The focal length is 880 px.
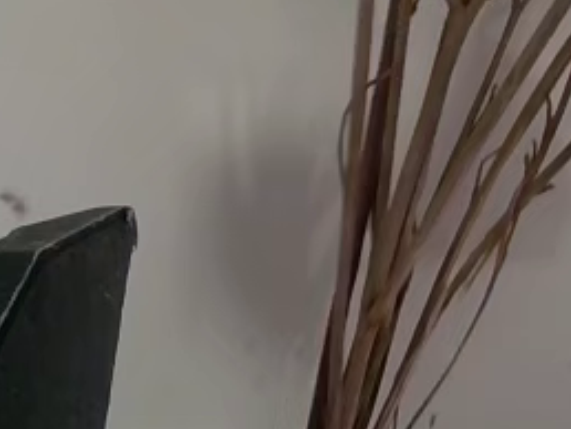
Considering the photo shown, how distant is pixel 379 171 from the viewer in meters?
0.129

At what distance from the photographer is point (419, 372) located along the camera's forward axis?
13.6 cm

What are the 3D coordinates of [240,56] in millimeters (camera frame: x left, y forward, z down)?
(7, 140, -26)

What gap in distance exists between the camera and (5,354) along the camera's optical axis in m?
0.071

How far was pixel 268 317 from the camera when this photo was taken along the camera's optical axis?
0.449ft

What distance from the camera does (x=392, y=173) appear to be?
0.133 m

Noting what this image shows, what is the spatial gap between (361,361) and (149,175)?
1.75 inches

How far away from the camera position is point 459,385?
13.2 centimetres

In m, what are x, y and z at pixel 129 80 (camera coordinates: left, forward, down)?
(0.025, 0.141, -0.022)

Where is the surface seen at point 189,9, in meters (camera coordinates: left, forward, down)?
(0.015, 0.140, -0.033)

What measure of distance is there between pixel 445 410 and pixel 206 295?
0.040 meters

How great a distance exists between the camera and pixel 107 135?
14.1 cm

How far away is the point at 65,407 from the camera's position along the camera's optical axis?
83 millimetres

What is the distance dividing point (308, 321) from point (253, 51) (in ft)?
0.143

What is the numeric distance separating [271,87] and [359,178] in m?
0.022

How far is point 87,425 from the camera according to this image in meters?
0.089
